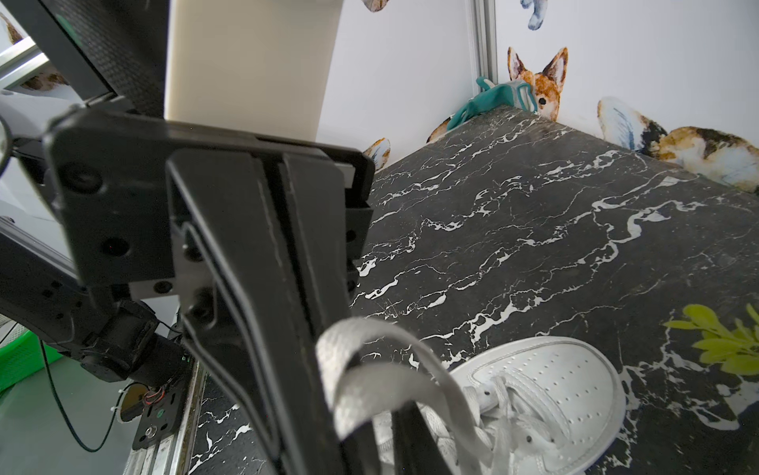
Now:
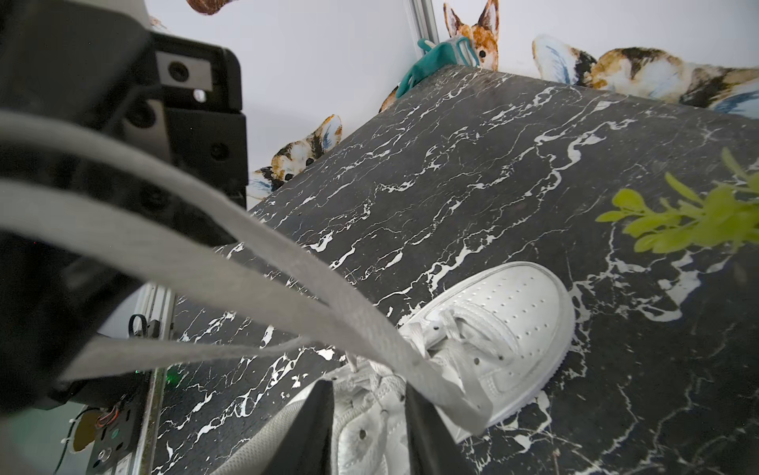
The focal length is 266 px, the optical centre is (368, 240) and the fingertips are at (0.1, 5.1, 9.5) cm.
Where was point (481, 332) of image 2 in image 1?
[534, 409]
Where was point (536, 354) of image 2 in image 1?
[586, 442]
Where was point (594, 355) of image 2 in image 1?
[640, 447]
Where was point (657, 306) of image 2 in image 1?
[714, 412]
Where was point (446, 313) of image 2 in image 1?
[498, 380]
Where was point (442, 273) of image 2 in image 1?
[485, 326]
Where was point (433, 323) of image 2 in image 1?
[483, 386]
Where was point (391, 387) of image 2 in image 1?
[448, 450]
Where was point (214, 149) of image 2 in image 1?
[348, 234]
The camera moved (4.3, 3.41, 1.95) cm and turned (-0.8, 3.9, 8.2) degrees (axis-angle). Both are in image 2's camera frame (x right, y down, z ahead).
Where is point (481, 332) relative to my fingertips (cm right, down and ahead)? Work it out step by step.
Same point in image 1: (534, 409)
Lens distortion: small
Corrected for the turn = (534, 409) rotated by (0.8, -3.9, -8.2) degrees = (529, 374)
Parallax in x = 529 - 481 = 48 px
Pixels from centre = 529 - 368 = 161 px
Depth = (focal length * move right - pixels from centre * move ahead) / parallax = (266 * 4.3 - 161 * 1.95) / 48 = (1143.8 - 313.95) / 48 = 829.85 / 48 = 17.3 cm
Right of the camera ≈ 7.3 cm
Down from the camera ≈ 5.5 cm
Offset = (right, down, depth) - fingertips = (7.3, 5.5, 17.3) - (0.1, 5.1, 9.5) = (7.2, 0.4, 7.8) cm
Between the fingers? no
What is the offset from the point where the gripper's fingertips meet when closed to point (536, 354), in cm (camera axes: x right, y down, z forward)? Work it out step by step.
Same point in image 1: (586, 442)
Lens distortion: small
Corrected for the turn = (586, 442) rotated by (0.8, -3.9, -8.2) degrees = (580, 396)
Parallax in x = 580 - 536 = 44 px
Pixels from centre = 580 - 368 = 212 px
Depth = (focal length * move right - pixels from centre * move ahead) / parallax = (266 * 4.3 - 212 * 1.95) / 44 = (1143.8 - 413.4) / 44 = 730.4 / 44 = 16.6 cm
Right of the camera ≈ 10.6 cm
Down from the camera ≈ 6.6 cm
Offset = (right, down, depth) - fingertips = (10.6, 6.6, 16.6) - (0.1, 5.1, 9.5) = (10.5, 1.5, 7.1) cm
Between the fingers? no
